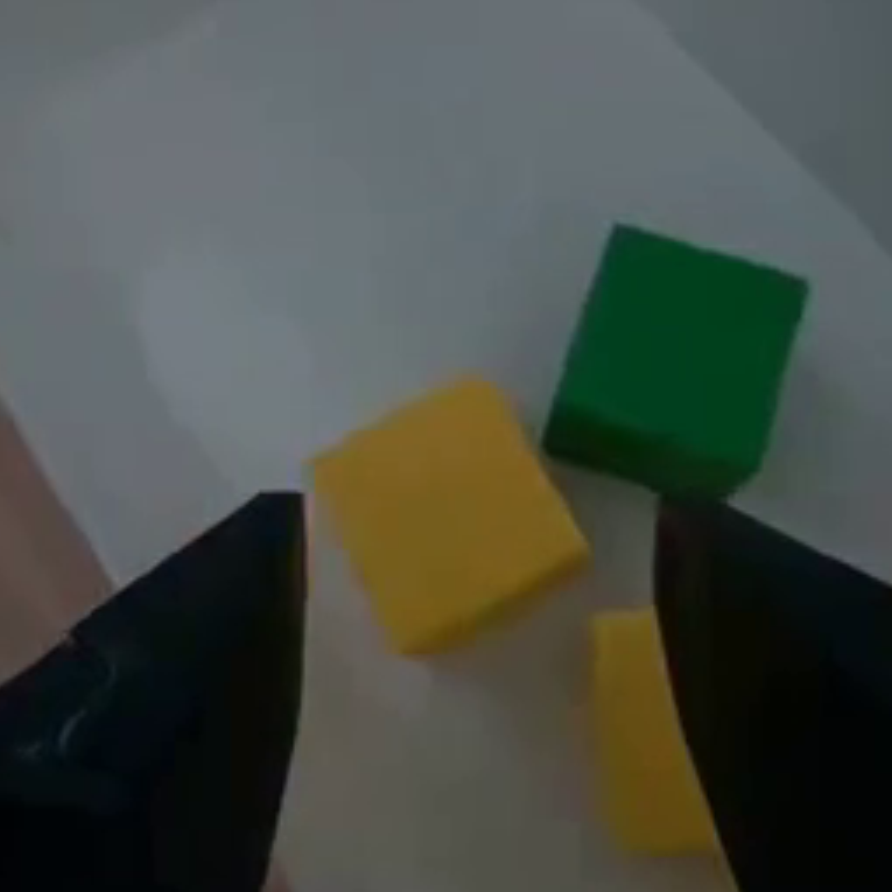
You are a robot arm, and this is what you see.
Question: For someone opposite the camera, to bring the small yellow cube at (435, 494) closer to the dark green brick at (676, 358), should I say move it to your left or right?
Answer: left

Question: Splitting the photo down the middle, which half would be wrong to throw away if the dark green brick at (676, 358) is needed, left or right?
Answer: right

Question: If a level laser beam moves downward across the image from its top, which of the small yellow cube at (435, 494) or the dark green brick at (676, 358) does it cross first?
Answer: the dark green brick

